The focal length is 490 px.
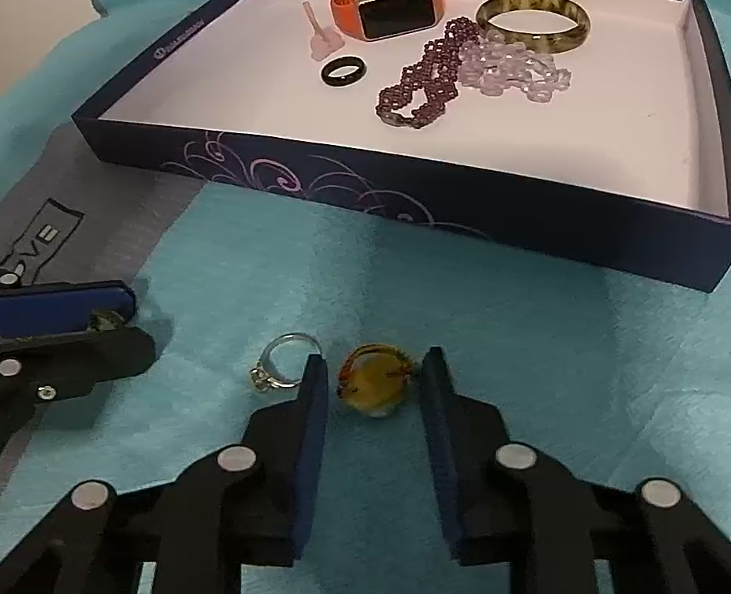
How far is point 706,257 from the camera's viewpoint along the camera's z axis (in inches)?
4.30

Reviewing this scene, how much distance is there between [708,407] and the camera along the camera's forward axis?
10.3 cm

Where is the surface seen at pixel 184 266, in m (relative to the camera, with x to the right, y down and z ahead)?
(-0.068, -0.011, 0.174)

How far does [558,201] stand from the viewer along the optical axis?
121 mm

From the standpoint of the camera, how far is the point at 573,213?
12.1 centimetres

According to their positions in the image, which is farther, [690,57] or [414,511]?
[690,57]

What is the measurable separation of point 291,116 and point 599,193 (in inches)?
5.82

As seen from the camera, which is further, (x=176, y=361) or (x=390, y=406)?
(x=176, y=361)

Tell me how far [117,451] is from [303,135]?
147mm

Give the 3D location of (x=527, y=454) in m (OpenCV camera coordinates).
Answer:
(0.028, 0.028, 0.079)

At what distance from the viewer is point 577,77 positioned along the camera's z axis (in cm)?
18.6

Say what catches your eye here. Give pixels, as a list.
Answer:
- amber ring [377,384]

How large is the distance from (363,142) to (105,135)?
5.22 inches

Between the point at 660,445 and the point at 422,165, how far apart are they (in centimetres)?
10.1

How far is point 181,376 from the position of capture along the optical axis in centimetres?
14.7

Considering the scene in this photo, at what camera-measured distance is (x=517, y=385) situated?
0.400 ft

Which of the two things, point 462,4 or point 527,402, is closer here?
point 527,402

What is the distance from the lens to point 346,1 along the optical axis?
0.831 feet
